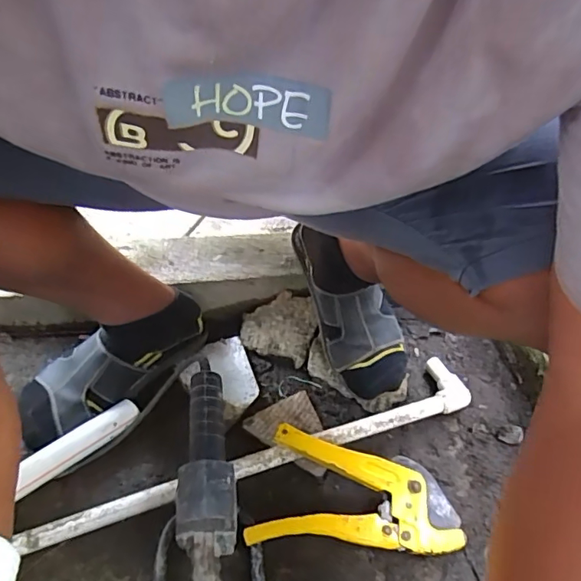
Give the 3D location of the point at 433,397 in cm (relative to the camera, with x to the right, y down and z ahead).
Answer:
(17.8, 13.3, 62.8)

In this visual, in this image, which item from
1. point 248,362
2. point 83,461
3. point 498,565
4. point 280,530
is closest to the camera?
point 498,565

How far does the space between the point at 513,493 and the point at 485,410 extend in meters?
0.40

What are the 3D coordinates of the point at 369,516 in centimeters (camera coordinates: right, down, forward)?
(8.1, 23.5, 52.1)

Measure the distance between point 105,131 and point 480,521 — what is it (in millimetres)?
539

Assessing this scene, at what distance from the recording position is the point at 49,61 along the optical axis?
0.705ft

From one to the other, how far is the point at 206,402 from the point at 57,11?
374mm

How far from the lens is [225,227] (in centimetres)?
142.3

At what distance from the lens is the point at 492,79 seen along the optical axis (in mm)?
194

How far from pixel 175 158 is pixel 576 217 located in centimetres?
18.6

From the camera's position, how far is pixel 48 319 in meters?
0.70

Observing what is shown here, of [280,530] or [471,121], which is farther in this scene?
[280,530]

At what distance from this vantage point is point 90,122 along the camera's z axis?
23.9 cm

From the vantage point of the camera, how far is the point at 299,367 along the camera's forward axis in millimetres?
672

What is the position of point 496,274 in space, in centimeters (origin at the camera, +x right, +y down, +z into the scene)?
(12.9, -1.0, 31.5)

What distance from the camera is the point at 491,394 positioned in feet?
2.23

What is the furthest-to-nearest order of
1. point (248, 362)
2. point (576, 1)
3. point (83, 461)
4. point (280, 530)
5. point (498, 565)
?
point (248, 362)
point (83, 461)
point (280, 530)
point (498, 565)
point (576, 1)

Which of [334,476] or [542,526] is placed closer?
[542,526]

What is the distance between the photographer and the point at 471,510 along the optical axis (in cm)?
56.0

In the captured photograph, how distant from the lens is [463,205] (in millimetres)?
334

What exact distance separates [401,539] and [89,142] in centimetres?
47.0

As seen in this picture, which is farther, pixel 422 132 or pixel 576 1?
pixel 422 132

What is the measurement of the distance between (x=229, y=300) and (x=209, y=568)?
0.38 meters
